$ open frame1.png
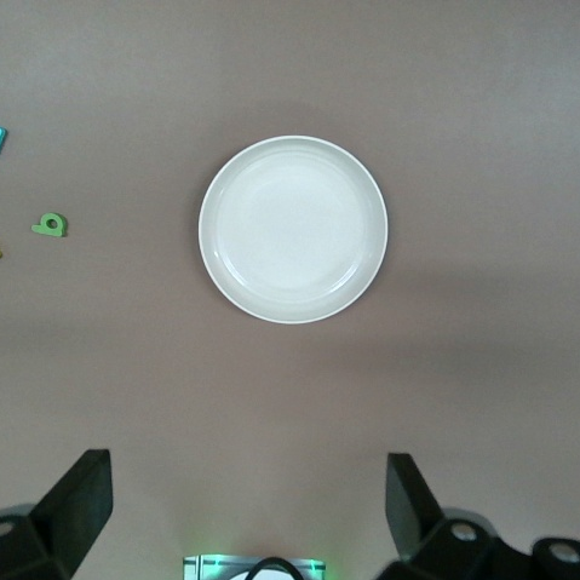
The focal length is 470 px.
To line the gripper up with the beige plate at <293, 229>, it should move 2 centimetres to the right and 9 centimetres up.
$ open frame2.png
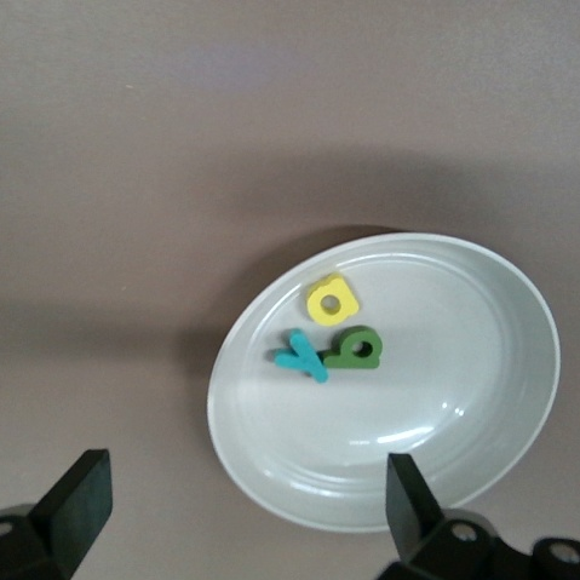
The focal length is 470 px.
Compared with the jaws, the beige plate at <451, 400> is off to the right.
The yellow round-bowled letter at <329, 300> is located 11 centimetres from the end effector's fingertips.
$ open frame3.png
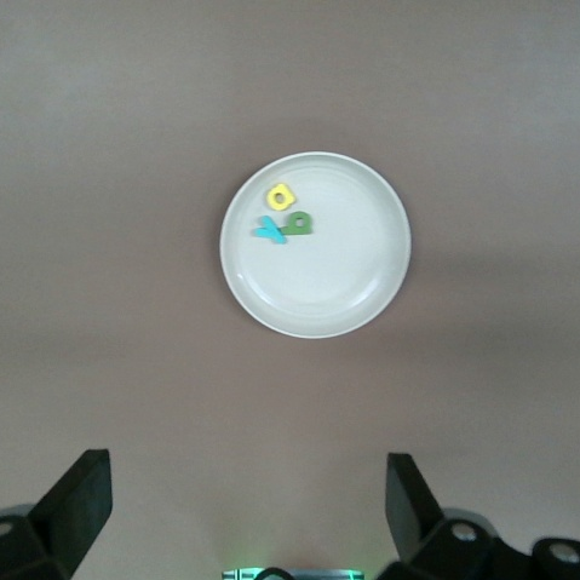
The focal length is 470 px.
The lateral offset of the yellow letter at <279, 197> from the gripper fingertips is 1 centimetre to the right.
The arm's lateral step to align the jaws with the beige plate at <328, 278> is 6 centimetres to the right.
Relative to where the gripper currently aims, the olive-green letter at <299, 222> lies 3 centimetres to the right and 9 centimetres up.
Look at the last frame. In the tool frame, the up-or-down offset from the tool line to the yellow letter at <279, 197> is 12 centimetres up.
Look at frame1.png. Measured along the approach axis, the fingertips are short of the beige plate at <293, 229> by 36 centimetres.
